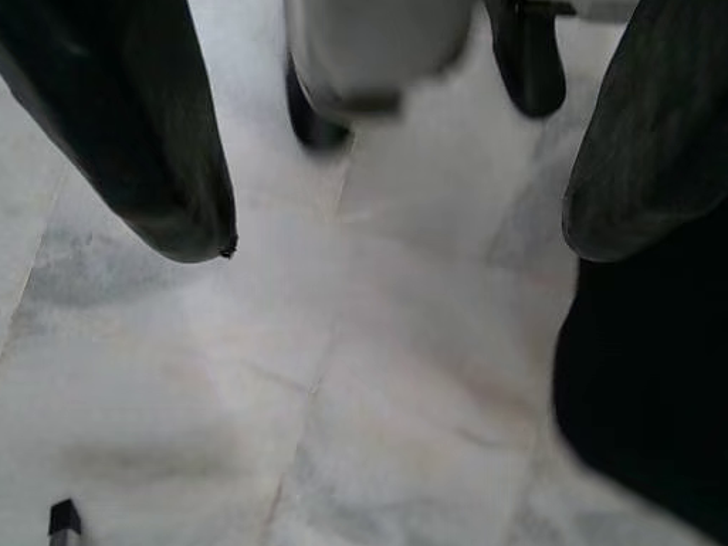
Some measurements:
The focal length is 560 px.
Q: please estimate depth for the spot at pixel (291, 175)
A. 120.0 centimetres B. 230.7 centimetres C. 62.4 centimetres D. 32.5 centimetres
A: C
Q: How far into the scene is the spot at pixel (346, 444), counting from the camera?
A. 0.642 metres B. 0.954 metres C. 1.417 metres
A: A
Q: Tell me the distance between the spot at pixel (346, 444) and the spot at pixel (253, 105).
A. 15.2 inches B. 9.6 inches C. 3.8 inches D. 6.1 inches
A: A
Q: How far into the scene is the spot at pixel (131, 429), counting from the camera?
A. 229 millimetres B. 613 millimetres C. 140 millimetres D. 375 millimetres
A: B
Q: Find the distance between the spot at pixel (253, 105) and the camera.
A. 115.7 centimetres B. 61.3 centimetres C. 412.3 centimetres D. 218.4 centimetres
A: B
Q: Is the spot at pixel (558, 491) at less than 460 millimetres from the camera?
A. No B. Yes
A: A
